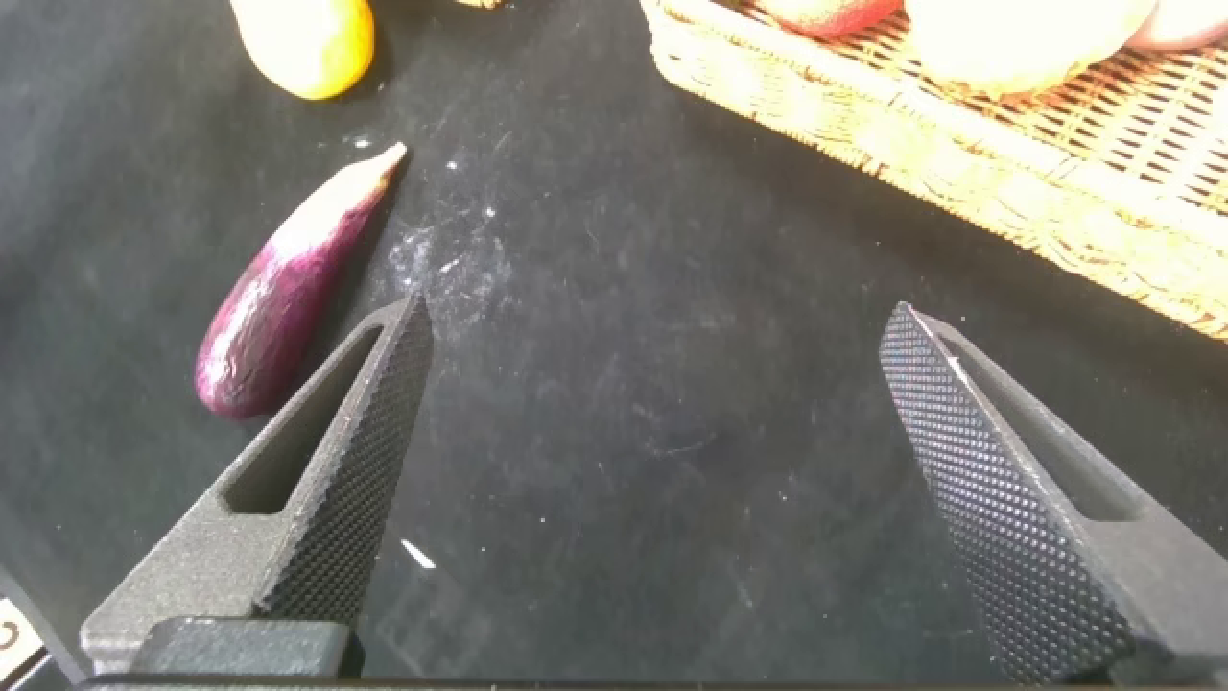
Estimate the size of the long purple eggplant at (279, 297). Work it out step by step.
Real span ≈ 14.3 cm
Edge pixels: (223, 414), (340, 172)
Apparent span = √((340 − 223)² + (414 − 172)²) = 269 px
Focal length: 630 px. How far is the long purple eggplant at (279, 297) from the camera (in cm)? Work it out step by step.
Depth = focal length × real span / apparent span = 630 × 14.3 / 269 = 33.5 cm
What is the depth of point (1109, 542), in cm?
7.5
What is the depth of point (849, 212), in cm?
27.4
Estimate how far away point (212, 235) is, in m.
0.388
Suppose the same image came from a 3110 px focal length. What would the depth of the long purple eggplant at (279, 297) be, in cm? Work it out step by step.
Depth = focal length × real span / apparent span = 3110 × 14.3 / 269 = 165.3 cm
